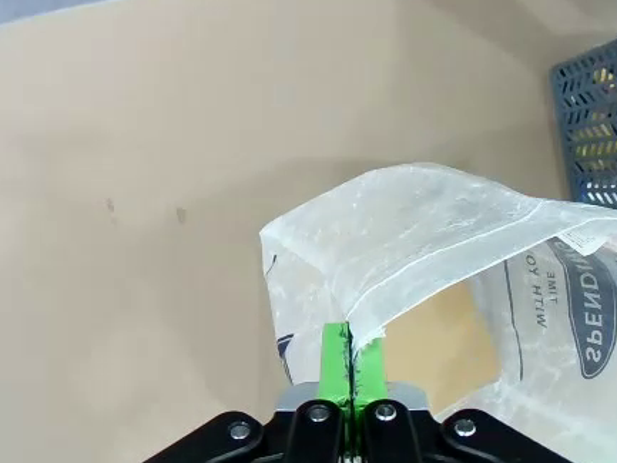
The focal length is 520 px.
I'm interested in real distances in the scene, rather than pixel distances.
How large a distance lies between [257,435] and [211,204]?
13.07 inches

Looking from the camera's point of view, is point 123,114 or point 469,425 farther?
point 123,114

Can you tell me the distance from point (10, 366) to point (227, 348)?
189 millimetres

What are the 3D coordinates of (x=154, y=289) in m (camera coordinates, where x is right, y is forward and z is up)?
(-0.126, 0.409, -0.048)

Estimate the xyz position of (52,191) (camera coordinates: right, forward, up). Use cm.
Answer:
(-20.8, 38.2, 3.0)

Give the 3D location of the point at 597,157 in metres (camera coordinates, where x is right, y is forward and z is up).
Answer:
(0.271, 0.429, 0.068)

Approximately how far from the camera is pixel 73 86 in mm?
382

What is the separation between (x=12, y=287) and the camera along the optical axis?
0.38m

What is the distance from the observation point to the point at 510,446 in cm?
9.3

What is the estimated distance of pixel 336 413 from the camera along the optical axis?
0.350ft

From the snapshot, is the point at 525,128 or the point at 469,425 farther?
the point at 525,128

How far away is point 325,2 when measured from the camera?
0.43m

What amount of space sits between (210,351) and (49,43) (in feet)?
0.95

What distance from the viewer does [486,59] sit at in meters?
0.48

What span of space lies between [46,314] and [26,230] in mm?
69

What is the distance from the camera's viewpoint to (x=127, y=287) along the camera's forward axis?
40.3 centimetres

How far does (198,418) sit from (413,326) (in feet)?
0.67

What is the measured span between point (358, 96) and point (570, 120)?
0.21 m

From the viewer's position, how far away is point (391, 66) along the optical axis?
0.46 metres

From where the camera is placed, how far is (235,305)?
0.43m

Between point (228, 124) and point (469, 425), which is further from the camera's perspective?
point (228, 124)
